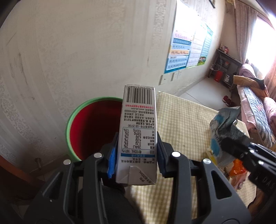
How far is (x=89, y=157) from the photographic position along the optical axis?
7.3 cm

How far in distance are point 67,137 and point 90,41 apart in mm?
326

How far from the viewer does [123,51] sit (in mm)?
425

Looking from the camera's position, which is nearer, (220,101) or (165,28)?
(165,28)

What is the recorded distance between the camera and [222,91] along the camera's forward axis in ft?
5.301

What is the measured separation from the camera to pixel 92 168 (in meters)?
0.061

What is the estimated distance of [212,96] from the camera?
1.389 m

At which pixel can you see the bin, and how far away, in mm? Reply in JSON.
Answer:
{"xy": [90, 127], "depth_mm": 366}

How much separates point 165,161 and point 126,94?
3.19 inches

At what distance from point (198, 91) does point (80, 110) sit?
1.600m

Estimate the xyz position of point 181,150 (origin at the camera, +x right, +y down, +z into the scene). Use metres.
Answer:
(0.124, 0.119, 0.262)

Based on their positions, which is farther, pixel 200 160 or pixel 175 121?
pixel 175 121

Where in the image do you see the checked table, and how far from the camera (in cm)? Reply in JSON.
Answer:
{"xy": [181, 121], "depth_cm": 34.4}

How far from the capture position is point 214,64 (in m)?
1.795

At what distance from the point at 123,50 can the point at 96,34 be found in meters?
0.147

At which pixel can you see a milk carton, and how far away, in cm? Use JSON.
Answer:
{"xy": [138, 131], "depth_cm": 10.0}

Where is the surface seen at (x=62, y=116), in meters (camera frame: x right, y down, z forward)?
(-0.340, 0.039, 0.396)

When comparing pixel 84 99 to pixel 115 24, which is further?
pixel 84 99

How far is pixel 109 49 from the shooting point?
37.2 centimetres

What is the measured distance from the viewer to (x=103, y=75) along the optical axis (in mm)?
436
